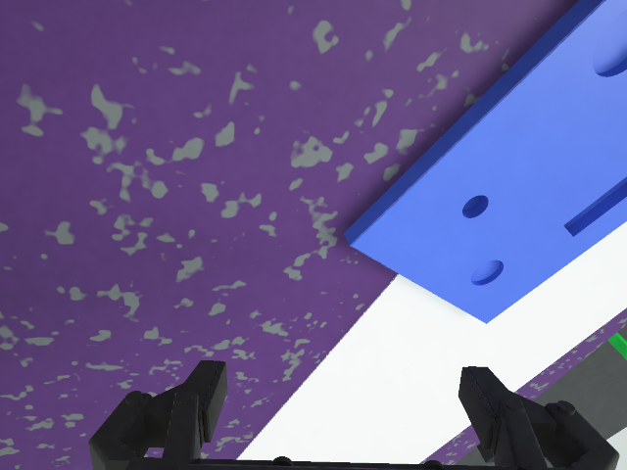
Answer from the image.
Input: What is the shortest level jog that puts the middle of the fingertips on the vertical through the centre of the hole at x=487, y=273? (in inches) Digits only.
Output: 3.6
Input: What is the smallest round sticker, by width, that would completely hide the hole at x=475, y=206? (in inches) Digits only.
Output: 0.5
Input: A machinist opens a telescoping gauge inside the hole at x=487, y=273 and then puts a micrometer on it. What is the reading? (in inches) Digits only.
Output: 0.7
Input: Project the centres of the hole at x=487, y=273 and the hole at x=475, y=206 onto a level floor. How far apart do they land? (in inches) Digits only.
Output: 1.9
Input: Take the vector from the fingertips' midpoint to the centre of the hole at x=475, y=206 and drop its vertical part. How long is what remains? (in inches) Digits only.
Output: 3.0
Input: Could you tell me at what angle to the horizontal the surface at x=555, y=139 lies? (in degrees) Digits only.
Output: 0
